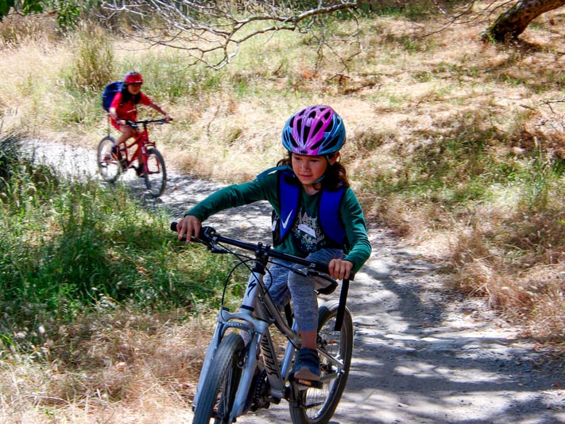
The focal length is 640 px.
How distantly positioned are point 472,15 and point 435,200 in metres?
7.88

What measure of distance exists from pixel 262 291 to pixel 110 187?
4.70 meters

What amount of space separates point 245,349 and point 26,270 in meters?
2.92

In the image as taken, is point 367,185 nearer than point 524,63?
Yes

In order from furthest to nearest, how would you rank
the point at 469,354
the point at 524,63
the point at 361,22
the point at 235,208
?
the point at 361,22, the point at 524,63, the point at 235,208, the point at 469,354

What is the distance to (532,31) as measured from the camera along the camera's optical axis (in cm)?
1240

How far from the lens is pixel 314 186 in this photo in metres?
3.24

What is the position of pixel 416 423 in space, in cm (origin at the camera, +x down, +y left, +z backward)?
(125, -79, -375)

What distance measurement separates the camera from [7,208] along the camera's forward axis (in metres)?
6.26

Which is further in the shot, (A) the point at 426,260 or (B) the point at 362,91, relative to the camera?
(B) the point at 362,91

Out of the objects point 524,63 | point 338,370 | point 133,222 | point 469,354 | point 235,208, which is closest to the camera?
point 338,370

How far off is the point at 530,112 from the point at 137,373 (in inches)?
274

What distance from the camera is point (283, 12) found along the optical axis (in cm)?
852

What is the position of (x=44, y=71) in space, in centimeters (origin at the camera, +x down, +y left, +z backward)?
(-268, 452, -1220)

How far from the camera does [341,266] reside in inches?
105

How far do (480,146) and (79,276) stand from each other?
554cm

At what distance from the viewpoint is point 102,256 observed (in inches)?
212

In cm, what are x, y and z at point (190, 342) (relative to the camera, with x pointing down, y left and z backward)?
(89, 63, -437)

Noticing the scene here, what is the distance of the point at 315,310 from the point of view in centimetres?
322

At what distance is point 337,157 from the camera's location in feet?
10.9

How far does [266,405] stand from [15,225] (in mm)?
3749

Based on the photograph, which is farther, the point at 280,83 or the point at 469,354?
the point at 280,83

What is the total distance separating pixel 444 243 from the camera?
21.6 ft
